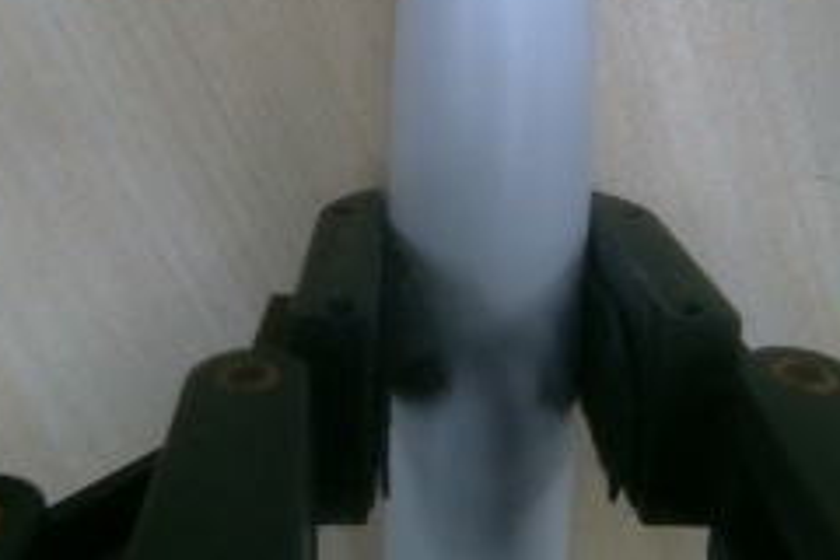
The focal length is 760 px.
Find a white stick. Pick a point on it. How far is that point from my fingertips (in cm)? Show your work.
Where the fingertips would meet: pixel (468, 243), depth ~ 11.2 cm
White stick: pixel (495, 43), depth ~ 7.4 cm
Ahead = object depth - fingertip depth = 7.4 - 11.2 = -3.8 cm
Right of the fingertips ~ 0.0 cm
Down from the fingertips ~ -2.2 cm
Straight-line distance = sqrt(ahead**2 + right**2 + down**2) = sqrt((-3.8)**2 + 0.0**2 + (-2.2)**2) = 4.4 cm
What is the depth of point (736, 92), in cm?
10.5
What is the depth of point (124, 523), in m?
0.06
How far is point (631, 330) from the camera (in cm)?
7.4
